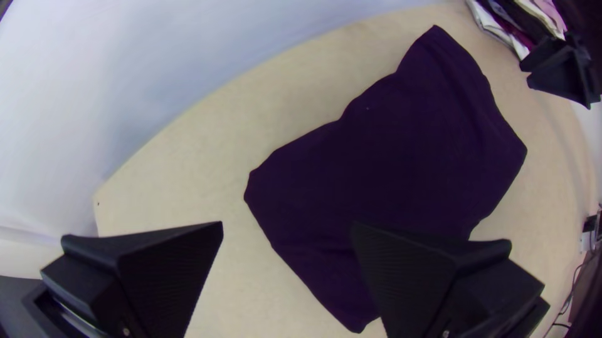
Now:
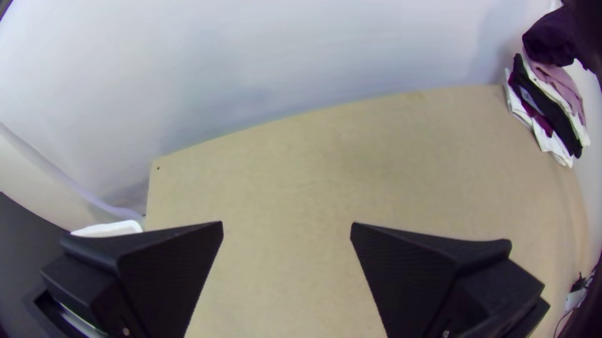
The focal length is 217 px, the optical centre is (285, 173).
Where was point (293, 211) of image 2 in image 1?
[223, 222]
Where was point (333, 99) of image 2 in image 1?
[254, 60]
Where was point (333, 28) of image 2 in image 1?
out of view
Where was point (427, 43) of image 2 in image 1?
out of view
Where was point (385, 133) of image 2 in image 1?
[319, 87]
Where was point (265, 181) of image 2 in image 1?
[186, 192]
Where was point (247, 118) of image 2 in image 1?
[164, 116]
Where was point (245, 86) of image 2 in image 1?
[145, 85]
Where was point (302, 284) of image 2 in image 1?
[256, 306]
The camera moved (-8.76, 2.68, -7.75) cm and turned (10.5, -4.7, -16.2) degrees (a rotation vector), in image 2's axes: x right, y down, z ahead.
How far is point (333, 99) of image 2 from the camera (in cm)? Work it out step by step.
Same point in image 1: (254, 60)
Lens distortion: too large to triangulate
Depth by eye ≈ 47.8 cm
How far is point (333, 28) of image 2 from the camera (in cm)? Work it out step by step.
Same point in image 1: out of view, so can't triangulate
Depth by eye ≈ 32.9 cm
